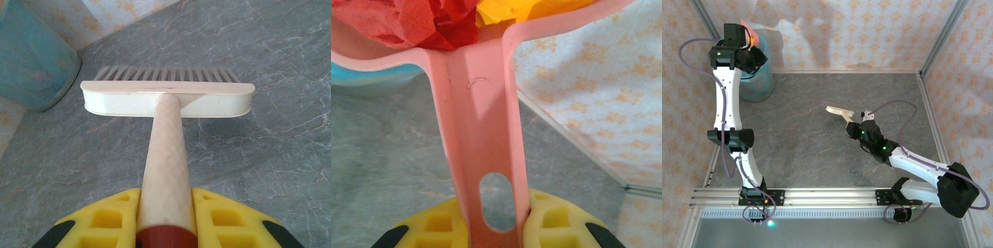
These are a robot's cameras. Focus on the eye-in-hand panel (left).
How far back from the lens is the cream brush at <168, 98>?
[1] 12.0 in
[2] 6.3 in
[2]
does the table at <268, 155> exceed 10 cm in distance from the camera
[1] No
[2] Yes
[2]
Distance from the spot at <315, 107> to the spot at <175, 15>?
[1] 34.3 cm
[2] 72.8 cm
[1]
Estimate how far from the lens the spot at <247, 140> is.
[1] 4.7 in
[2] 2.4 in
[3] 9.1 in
[3]
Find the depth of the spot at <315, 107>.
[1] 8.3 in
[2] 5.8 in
[1]
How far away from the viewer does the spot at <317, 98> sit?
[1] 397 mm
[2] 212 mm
[2]
